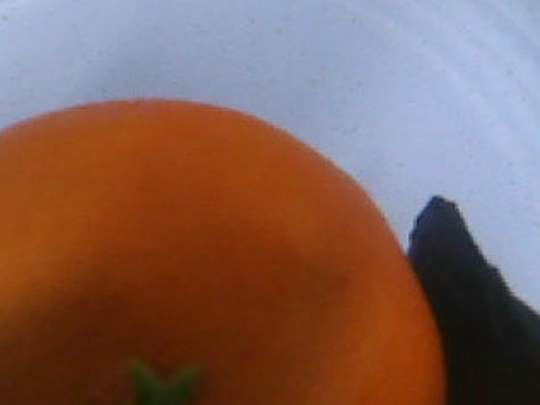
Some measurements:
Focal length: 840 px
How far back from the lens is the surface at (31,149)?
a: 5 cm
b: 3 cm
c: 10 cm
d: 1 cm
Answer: c: 10 cm
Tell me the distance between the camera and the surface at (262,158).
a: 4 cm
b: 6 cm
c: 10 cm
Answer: c: 10 cm
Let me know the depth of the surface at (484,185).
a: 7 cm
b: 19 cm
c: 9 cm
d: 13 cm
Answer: b: 19 cm
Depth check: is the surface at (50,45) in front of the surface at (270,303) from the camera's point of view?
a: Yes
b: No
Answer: b: No
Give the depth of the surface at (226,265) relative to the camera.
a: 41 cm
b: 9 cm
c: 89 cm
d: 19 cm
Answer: b: 9 cm
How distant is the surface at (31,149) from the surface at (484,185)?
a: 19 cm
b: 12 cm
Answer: b: 12 cm
